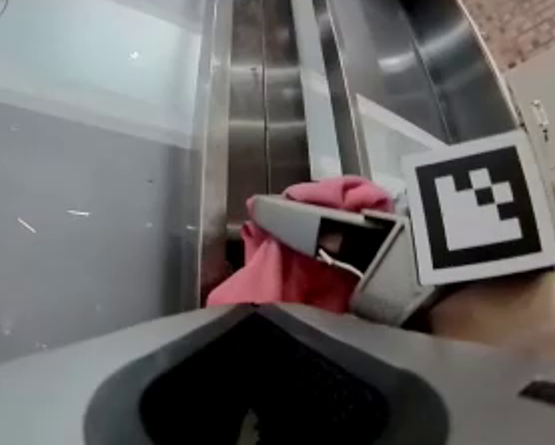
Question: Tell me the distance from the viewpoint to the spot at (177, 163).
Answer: 13.6 inches

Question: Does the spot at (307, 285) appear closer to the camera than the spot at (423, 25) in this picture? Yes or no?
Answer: yes

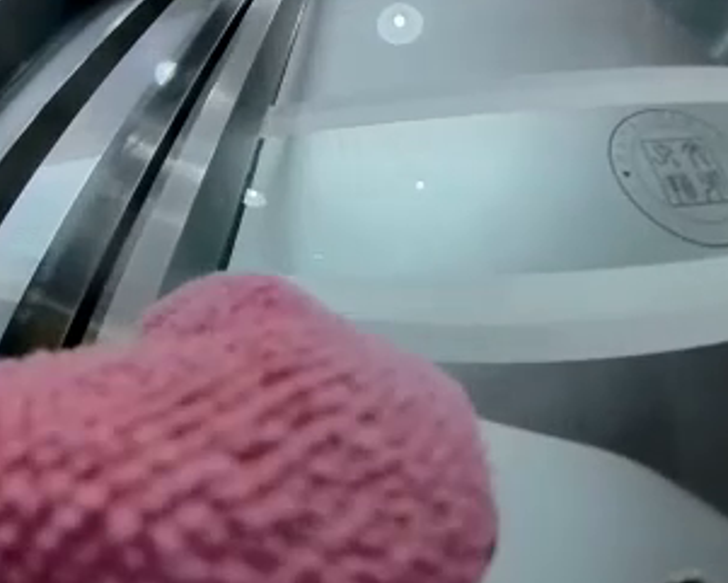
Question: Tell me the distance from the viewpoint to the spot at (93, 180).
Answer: 11.6 inches

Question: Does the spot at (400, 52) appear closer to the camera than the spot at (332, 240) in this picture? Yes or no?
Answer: no

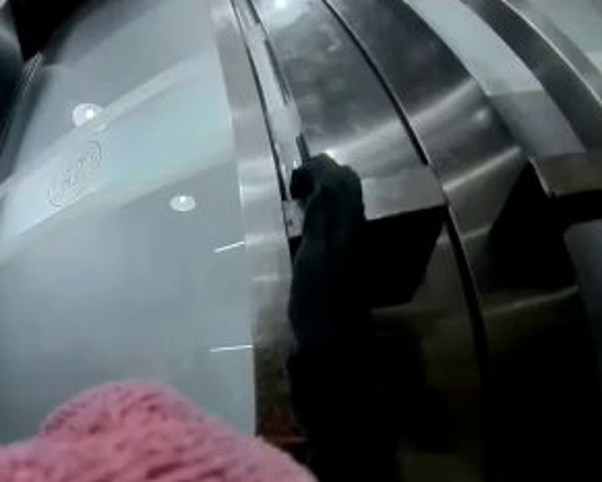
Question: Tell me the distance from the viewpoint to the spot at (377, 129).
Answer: 12.0 inches

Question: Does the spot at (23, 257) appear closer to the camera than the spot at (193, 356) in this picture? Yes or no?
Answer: no

